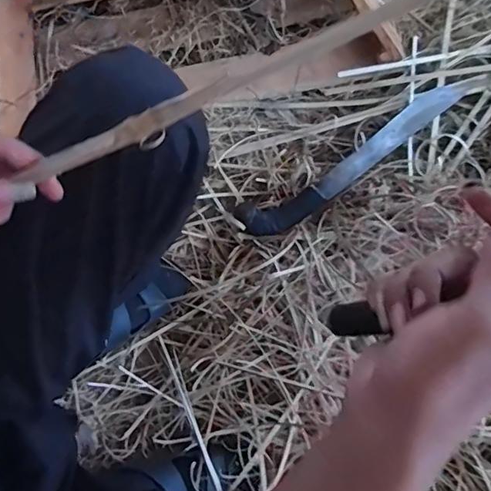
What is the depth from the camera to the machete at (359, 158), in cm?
72.4
